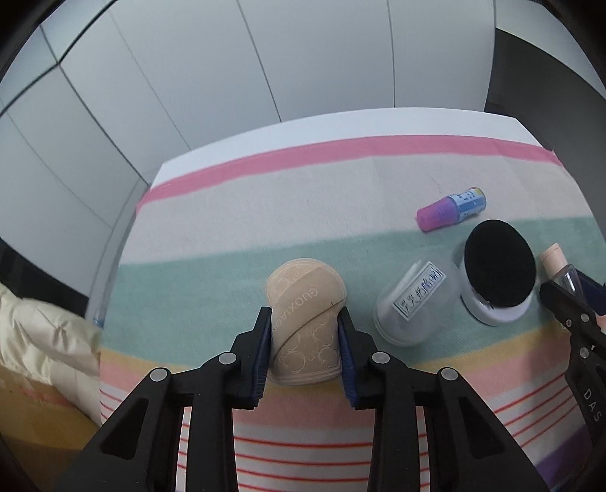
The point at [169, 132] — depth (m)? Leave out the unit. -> 0.845
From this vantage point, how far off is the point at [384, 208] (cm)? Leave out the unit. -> 15.5
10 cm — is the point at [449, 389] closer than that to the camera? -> Yes
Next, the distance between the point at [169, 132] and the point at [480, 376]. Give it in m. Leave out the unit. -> 1.225
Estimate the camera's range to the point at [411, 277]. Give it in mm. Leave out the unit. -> 119
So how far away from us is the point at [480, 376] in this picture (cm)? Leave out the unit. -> 9.0
